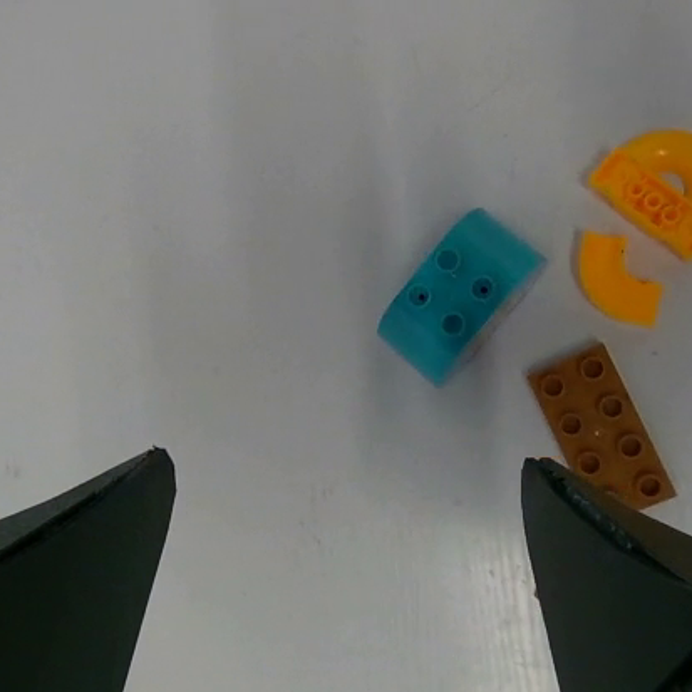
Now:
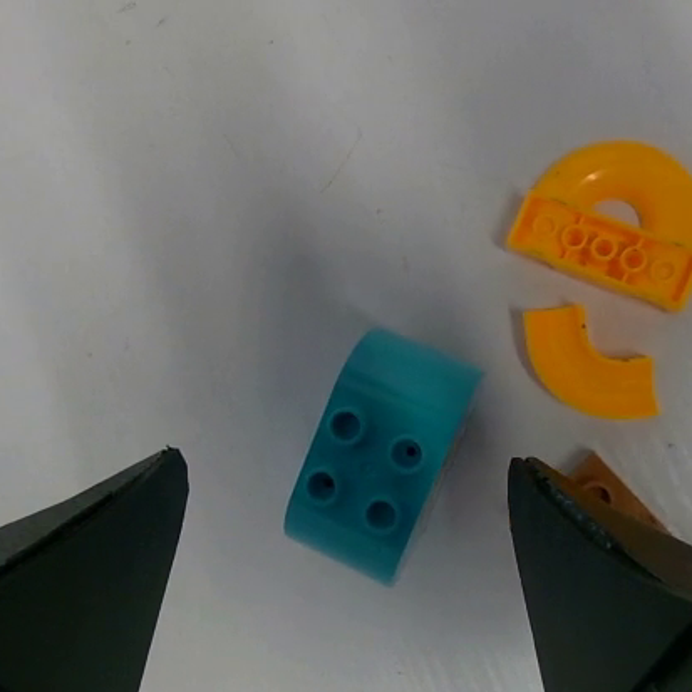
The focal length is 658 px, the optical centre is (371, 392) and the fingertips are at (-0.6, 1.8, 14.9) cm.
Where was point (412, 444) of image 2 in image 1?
[487, 284]
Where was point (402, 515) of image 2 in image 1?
[466, 328]
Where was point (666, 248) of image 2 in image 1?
out of view
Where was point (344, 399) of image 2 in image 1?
[450, 244]
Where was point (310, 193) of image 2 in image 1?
[458, 107]
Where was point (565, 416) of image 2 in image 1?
[588, 311]
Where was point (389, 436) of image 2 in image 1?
[473, 275]
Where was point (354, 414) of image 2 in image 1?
[455, 254]
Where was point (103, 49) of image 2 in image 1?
out of view
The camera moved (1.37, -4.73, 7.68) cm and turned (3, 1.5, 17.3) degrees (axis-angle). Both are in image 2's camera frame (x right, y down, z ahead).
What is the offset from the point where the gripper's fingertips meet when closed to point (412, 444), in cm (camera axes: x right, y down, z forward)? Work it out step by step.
Same point in image 1: (487, 284)
Lens distortion: small
Corrected for the turn = (487, 284) rotated by (-3, -1.5, -17.3) degrees = (437, 292)
Parallax in y = 292 - 444 = -152 px
Pixels from centre = 292 - 392 = -100 px
Depth = (focal length * move down - pixels from centre * move ahead) / parallax = (658 * (-4.73) - (-100) * 7.68) / (-152) = (-3112.34 - (-768)) / (-152) = -2344.34 / (-152) = 15.4 cm
Right of the camera = (x - centre x) * depth / focal length = (412 - 371) * 15.4 / 658 = 1.0 cm
Down from the camera = (y - centre y) * depth / focal length = (444 - 392) * 15.4 / 658 = 1.2 cm
From the fingertips = (right, down, depth) - fingertips = (1.0, 1.2, 15.4) - (-0.6, 1.8, 14.9) = (1.6, -0.6, 0.5) cm
Would closing now pinch that exact spot? maybe
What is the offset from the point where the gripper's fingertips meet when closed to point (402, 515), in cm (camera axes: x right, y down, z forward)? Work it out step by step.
Same point in image 1: (466, 328)
Lens distortion: small
Corrected for the turn = (466, 328) rotated by (-3, -1.5, -17.3) degrees = (430, 340)
Parallax in y = 340 - 515 = -175 px
Pixels from centre = 340 - 392 = -52 px
Depth = (focal length * move down - pixels from centre * move ahead) / parallax = (658 * (-4.73) - (-52) * 7.68) / (-175) = (-3112.34 - (-399.36)) / (-175) = -2712.98 / (-175) = 15.5 cm
Right of the camera = (x - centre x) * depth / focal length = (402 - 371) * 15.5 / 658 = 0.7 cm
Down from the camera = (y - centre y) * depth / focal length = (515 - 392) * 15.5 / 658 = 2.9 cm
From the fingertips = (right, down, depth) - fingertips = (0.7, 2.9, 15.5) - (-0.6, 1.8, 14.9) = (1.3, 1.1, 0.6) cm
Would closing now pinch that exact spot? maybe
